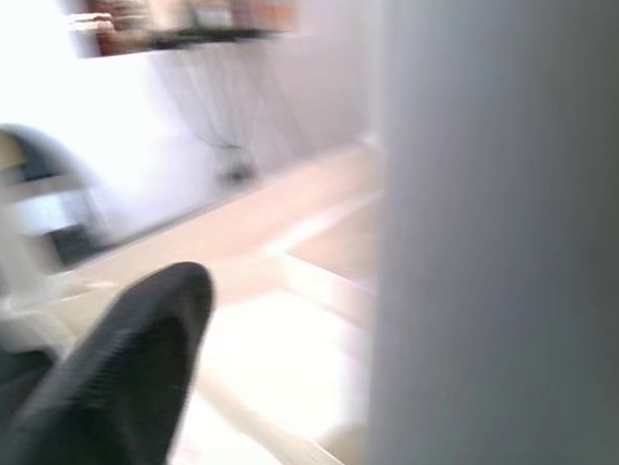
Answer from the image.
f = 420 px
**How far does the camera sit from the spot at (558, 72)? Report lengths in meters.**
0.11

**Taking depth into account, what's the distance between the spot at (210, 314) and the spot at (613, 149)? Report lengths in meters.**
0.11

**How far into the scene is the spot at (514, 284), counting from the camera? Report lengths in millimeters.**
106

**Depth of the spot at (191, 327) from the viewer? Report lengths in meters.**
0.08

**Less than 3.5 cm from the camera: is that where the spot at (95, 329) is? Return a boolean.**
false

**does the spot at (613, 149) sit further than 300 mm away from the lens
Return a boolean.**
false

